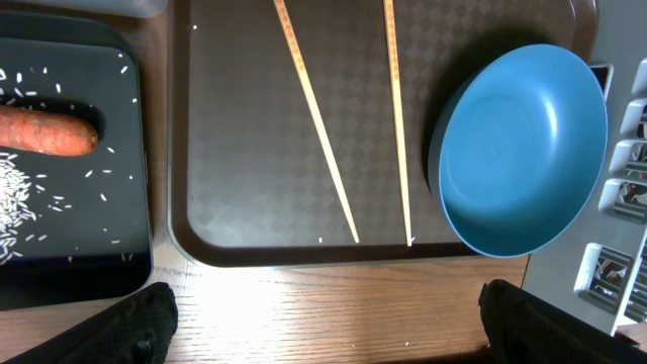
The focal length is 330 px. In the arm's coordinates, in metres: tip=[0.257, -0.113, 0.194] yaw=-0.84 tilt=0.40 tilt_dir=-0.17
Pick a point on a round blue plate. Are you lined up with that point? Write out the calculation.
Round blue plate: pixel (524, 147)
Spot straight below the gripper: (251, 174)
Error right in the picture ≈ 0.294 m
Error up in the picture ≈ 0.017 m
Picture right, in the arm's axes = (cos(yaw), sin(yaw)) = (cos(-0.84), sin(-0.84)) = (0.667, -0.745)
Picture up, in the arm's axes = (-sin(yaw), cos(yaw)) = (0.745, 0.667)
Move = error right · picture right + error up · picture up = 0.294 · (0.667, -0.745) + 0.017 · (0.745, 0.667) = (0.209, -0.208) m
Goal = tip + move = (0.257, -0.113) + (0.209, -0.208) = (0.466, -0.321) m
Length of the move = √(0.209² + (-0.208)²) = 0.295 m
Lined up (within 0.02 m)? 0.295 ≥ 0.02, so no
